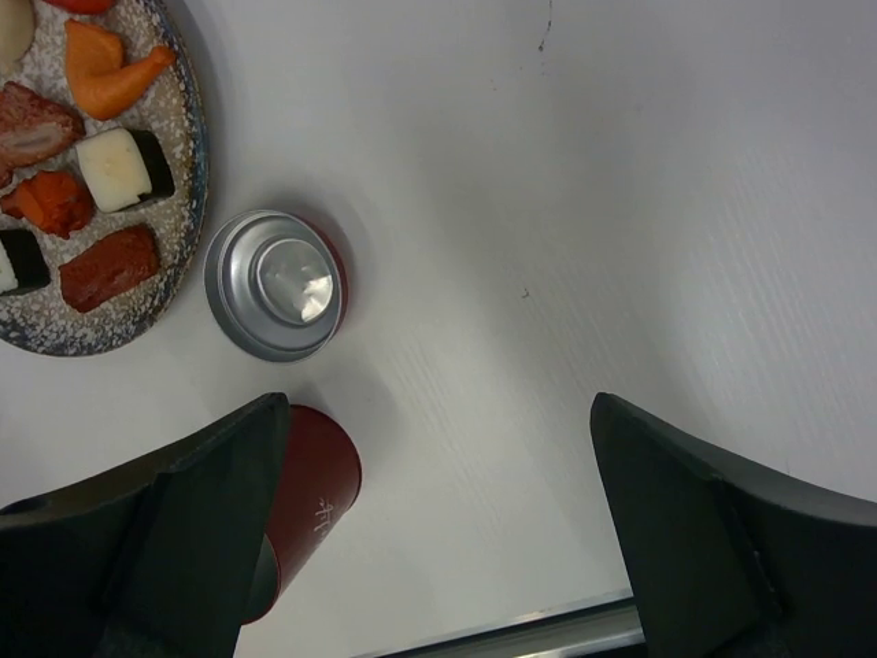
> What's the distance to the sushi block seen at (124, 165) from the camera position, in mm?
300
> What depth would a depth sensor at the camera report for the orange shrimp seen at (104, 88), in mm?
294
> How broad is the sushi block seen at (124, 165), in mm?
46
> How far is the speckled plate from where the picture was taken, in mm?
372
